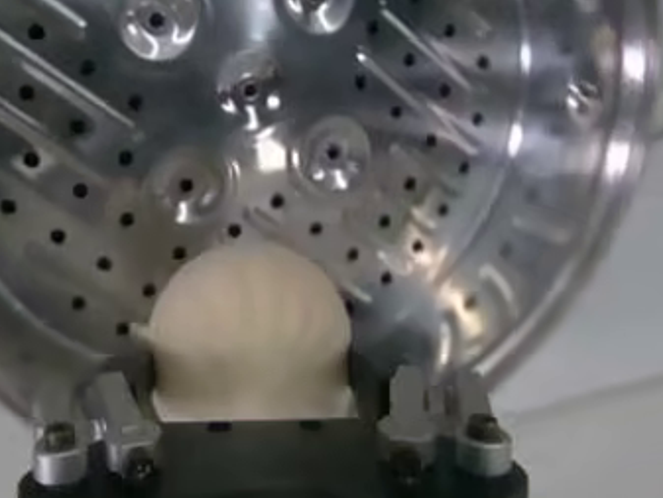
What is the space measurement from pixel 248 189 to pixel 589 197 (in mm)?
149

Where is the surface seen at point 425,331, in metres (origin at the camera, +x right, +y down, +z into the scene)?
(0.043, 0.039, 0.317)

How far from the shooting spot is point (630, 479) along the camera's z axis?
603mm

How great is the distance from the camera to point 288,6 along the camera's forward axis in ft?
0.937

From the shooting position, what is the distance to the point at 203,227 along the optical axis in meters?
0.296

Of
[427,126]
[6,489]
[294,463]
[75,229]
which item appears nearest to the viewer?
[294,463]

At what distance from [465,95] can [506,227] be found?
6.8 cm

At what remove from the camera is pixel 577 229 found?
0.982ft

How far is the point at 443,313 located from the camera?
0.321 metres

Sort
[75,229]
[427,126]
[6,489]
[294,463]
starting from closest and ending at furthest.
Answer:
1. [294,463]
2. [75,229]
3. [427,126]
4. [6,489]

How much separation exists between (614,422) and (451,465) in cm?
55.4

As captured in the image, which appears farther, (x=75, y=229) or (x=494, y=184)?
(x=494, y=184)

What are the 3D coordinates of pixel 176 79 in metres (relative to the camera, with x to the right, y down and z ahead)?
(-0.068, -0.074, 0.274)

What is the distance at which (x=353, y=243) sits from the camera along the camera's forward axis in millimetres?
324

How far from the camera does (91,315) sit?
0.284m

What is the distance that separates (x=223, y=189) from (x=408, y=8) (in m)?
0.123

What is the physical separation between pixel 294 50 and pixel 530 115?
12.3 cm

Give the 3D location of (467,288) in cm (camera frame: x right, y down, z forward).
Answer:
(6.3, 1.8, 32.4)

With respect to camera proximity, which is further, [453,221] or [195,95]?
[453,221]

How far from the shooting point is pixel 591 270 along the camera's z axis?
29.6 centimetres

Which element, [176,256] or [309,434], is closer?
[309,434]

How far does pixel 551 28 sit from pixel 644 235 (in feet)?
1.153

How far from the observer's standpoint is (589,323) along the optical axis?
61.5cm
